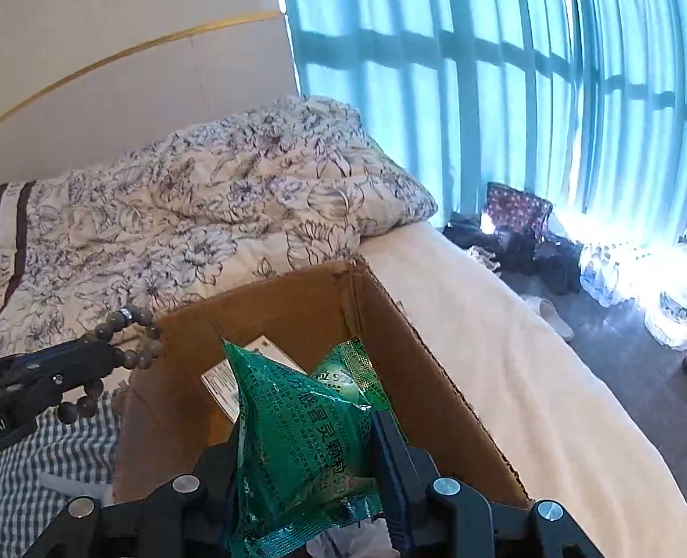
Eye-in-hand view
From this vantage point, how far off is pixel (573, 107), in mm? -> ~1538 millimetres
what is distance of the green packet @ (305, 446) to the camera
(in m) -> ~0.095 metres
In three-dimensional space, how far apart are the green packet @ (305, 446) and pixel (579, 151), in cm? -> ~225.1 centimetres
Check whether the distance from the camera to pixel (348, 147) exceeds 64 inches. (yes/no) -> no
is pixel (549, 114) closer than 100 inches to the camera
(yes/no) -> yes
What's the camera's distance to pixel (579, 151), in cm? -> ~166.6 centimetres
